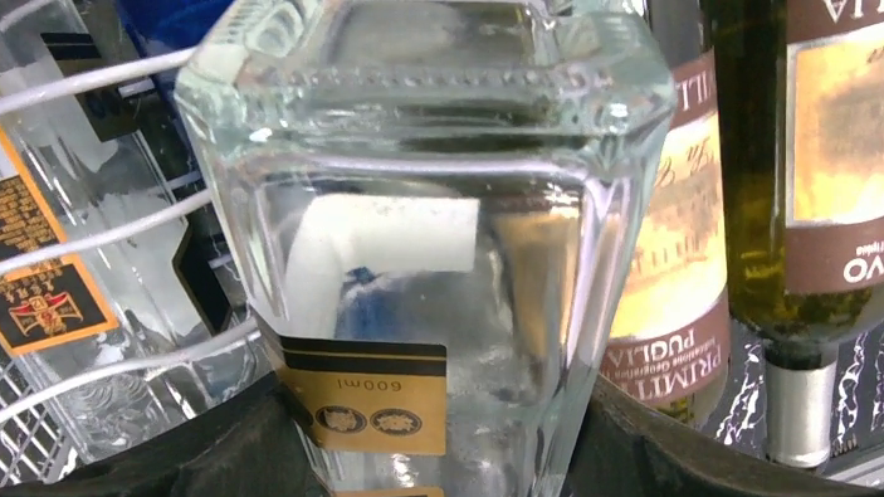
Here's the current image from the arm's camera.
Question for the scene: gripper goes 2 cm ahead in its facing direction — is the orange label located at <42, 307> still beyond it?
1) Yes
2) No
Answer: 1
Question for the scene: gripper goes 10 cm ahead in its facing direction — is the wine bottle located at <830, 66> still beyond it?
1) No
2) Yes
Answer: 1
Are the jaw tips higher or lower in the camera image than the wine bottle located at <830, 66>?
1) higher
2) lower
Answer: 2
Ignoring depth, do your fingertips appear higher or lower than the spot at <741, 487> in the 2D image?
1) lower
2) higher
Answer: 2
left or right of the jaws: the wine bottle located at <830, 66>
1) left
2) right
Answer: 2
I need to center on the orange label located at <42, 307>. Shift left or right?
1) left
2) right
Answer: 1
